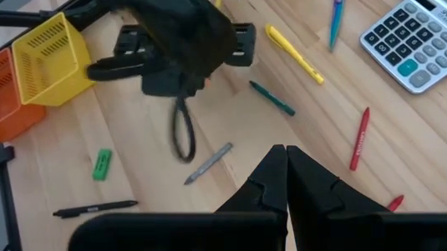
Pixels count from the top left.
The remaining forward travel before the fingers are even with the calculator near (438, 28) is 27.8 cm.
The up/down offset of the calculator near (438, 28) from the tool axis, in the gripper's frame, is 3.1 cm up.
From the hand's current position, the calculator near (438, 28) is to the right.
